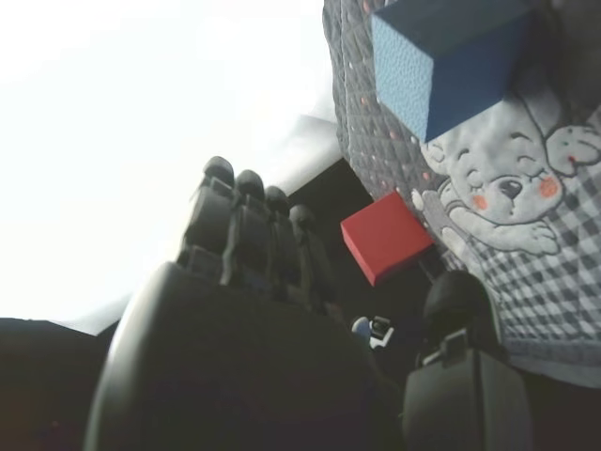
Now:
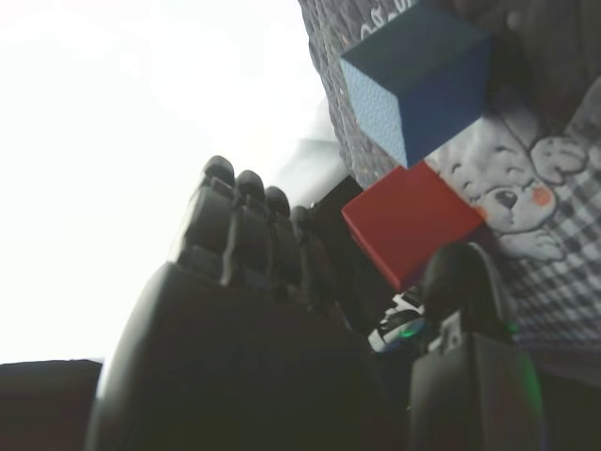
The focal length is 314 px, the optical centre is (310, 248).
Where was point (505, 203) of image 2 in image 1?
[508, 193]
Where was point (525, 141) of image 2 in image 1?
[543, 128]
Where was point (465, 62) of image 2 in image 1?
[502, 35]
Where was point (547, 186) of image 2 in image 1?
[557, 177]
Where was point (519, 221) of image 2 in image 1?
[519, 212]
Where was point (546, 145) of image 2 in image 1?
[564, 133]
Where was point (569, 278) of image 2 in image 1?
[559, 272]
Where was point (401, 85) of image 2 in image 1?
[439, 48]
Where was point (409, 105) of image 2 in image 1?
[443, 72]
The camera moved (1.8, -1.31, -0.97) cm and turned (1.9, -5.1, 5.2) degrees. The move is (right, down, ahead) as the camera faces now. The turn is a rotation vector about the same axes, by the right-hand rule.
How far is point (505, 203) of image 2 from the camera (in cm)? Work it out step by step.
Match in image 1: (508, 193)
Lens distortion: small
With the camera's turn undone = (508, 193) rotated by (-1.9, 5.1, -5.2) degrees = (542, 181)
Disparity in x = 542 - 505 = 37 px
Pixels from centre = 542 - 310 = 232 px
Depth = (focal length · move right - pixels from centre · move ahead) / disparity = (314 · 1.8 - 232 · (-0.97)) / 37 = (565.2 - (-225.04)) / 37 = 790.24 / 37 = 21.4 cm
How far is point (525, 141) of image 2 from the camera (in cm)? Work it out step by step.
Match in image 1: (543, 128)
Lens distortion: too large to triangulate
Depth ≈ 16.2 cm
